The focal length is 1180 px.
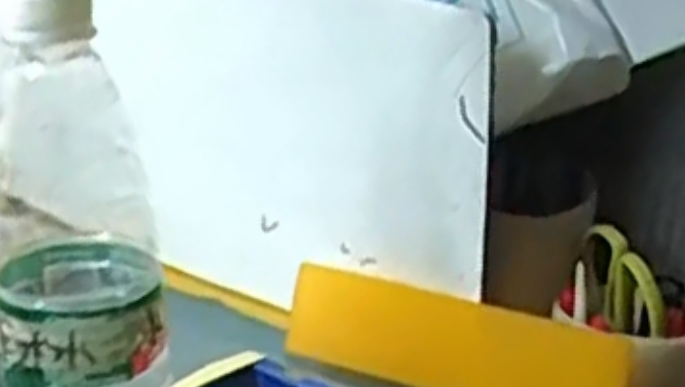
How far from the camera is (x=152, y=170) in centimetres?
72.0

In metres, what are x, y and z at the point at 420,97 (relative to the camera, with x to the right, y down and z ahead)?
(0.038, -0.047, 0.581)

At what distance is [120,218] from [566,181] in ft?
0.906

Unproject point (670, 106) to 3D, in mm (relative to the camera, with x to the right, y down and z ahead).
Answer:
(174, -46, 618)

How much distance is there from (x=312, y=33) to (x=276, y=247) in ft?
0.455

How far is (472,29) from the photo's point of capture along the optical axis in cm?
54.9

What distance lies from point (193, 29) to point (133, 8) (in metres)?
0.044

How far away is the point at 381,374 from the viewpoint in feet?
2.022

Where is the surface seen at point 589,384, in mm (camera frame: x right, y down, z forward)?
(122, 94, 570)

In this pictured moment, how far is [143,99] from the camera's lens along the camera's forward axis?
0.704 meters

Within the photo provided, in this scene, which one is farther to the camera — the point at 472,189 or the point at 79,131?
the point at 472,189

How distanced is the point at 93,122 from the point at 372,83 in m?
0.184

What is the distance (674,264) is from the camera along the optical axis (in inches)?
25.52

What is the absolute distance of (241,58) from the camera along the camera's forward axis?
656mm

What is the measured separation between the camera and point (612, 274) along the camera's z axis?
0.617 metres

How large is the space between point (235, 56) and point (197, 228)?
0.388 ft

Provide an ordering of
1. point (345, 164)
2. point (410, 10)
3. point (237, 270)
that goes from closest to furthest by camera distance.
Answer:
point (410, 10)
point (345, 164)
point (237, 270)

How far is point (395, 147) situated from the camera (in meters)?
0.607

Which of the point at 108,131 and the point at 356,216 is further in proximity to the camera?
the point at 356,216

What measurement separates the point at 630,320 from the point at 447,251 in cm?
10.6

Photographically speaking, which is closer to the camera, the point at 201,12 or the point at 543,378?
the point at 543,378

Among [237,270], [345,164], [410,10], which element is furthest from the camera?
[237,270]

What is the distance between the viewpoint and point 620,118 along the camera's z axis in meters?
0.627
